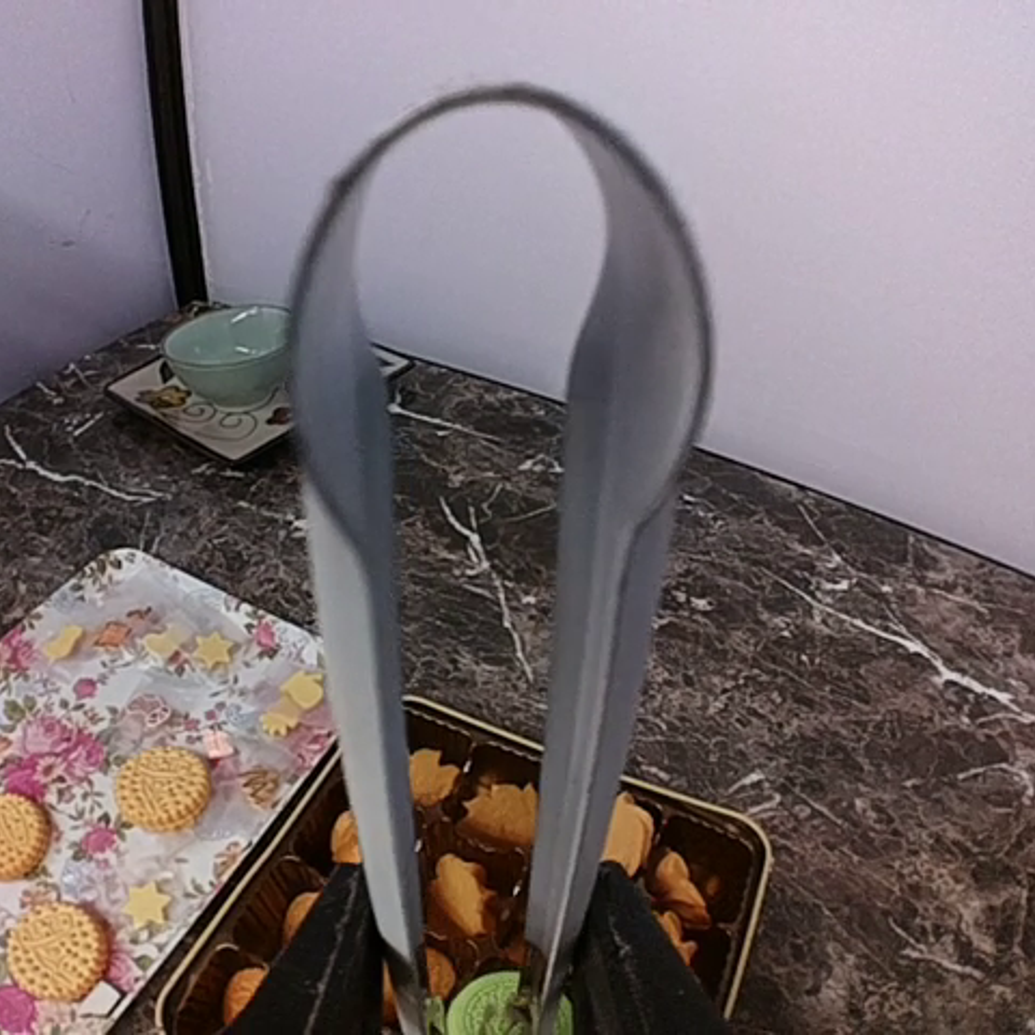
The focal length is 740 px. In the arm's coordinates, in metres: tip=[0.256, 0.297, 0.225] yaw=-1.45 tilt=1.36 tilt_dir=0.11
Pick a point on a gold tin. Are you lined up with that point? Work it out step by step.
Gold tin: pixel (723, 846)
Going straight down, the gripper lands: below the picture
Offset right in the picture: about 0.110 m
Offset up in the picture: about 0.092 m
Picture right, in the arm's axes = (cos(yaw), sin(yaw)) = (cos(-1.45), sin(-1.45)) = (0.121, -0.993)
Picture up, in the arm's axes = (-sin(yaw), cos(yaw)) = (0.993, 0.121)
Move = offset right * picture right + offset up * picture up = 0.110 * (0.121, -0.993) + 0.092 * (0.993, 0.121) = (0.105, -0.098) m
Goal = tip + move = (0.256, 0.297) + (0.105, -0.098) = (0.361, 0.199) m
Length of the move = sqrt(0.105^2 + (-0.098)^2) = 0.144 m
Lined up (within 0.02 m)? 0.144 >= 0.02, so no
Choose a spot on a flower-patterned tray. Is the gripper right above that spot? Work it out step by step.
Flower-patterned tray: pixel (37, 723)
Going straight down, the gripper lands: below the picture
Offset right in the picture: about -0.231 m
Offset up in the picture: about 0.163 m
Picture right, in the arm's axes = (cos(yaw), sin(yaw)) = (cos(-1.45), sin(-1.45)) = (0.121, -0.993)
Picture up, in the arm's axes = (-sin(yaw), cos(yaw)) = (0.993, 0.121)
Move = offset right * picture right + offset up * picture up = -0.231 * (0.121, -0.993) + 0.163 * (0.993, 0.121) = (0.134, 0.249) m
Goal = tip + move = (0.256, 0.297) + (0.134, 0.249) = (0.390, 0.546) m
Length of the move = sqrt(0.134^2 + 0.249^2) = 0.283 m
Lined up (within 0.02 m)? 0.283 >= 0.02, so no
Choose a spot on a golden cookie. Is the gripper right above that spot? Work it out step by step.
Golden cookie: pixel (5, 839)
Going straight down, the gripper lands: below the picture
Offset right in the picture: about -0.214 m
Offset up in the picture: about 0.085 m
Picture right, in the arm's axes = (cos(yaw), sin(yaw)) = (cos(-1.45), sin(-1.45)) = (0.121, -0.993)
Picture up, in the arm's axes = (-sin(yaw), cos(yaw)) = (0.993, 0.121)
Move = offset right * picture right + offset up * picture up = -0.214 * (0.121, -0.993) + 0.085 * (0.993, 0.121) = (0.059, 0.223) m
Goal = tip + move = (0.256, 0.297) + (0.059, 0.223) = (0.315, 0.520) m
Length of the move = sqrt(0.059^2 + 0.223^2) = 0.231 m
Lined up (within 0.02 m)? 0.231 >= 0.02, so no
